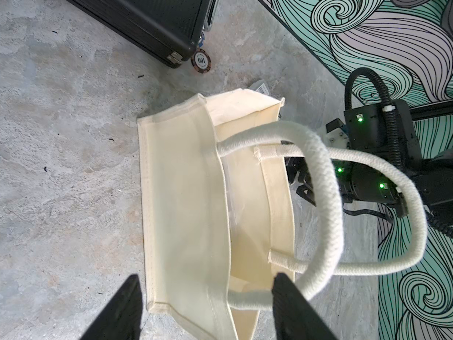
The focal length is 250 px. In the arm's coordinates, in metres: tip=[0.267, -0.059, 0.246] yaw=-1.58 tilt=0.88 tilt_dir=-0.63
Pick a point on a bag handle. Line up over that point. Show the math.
Bag handle: pixel (318, 270)
Going straight down, the gripper lands at: (88, 225)
Offset right in the picture ~ 0.068 m
Offset up in the picture ~ -0.006 m
Picture right, in the arm's axes = (cos(yaw), sin(yaw)) = (cos(-1.58), sin(-1.58)) = (-0.009, -1.000)
Picture up, in the arm's axes = (-sin(yaw), cos(yaw)) = (1.000, -0.009)
Move = offset right * picture right + offset up * picture up = 0.068 * (-0.009, -1.000) + (-0.006) * (1.000, -0.009) = (-0.007, -0.068) m
New position = tip + move = (0.267, -0.059) + (-0.007, -0.068) = (0.260, -0.127) m
Length of the move = sqrt((-0.007)**2 + (-0.068)**2) = 0.068 m
Lined up before the move (within 0.02 m)? 0.068 >= 0.02, so no
